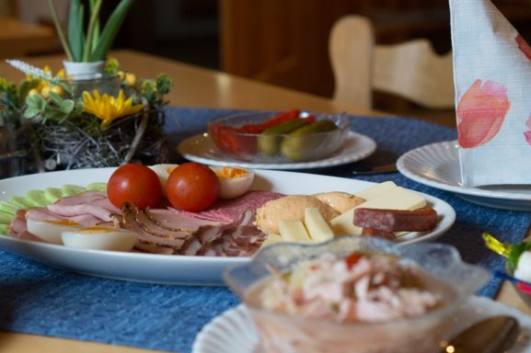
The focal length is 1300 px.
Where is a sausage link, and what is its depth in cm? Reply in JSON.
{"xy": [397, 220], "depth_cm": 95.0}
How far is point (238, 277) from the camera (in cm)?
79.7
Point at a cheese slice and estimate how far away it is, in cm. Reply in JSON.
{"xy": [378, 203], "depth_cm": 100.9}
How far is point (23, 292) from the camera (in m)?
0.942
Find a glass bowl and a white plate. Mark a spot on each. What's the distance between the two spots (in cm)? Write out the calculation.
Glass bowl: at (277, 141), depth ≈ 122.7 cm
White plate: at (219, 157), depth ≈ 127.4 cm
Difference in the image plane ≈ 5.8 cm
Depth difference = 127.4 - 122.7 = 4.7 cm
Distance = √(difference in the image plane² + depth difference²) = √(5.8² + 4.7²) = 7.5 cm
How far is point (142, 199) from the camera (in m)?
1.072
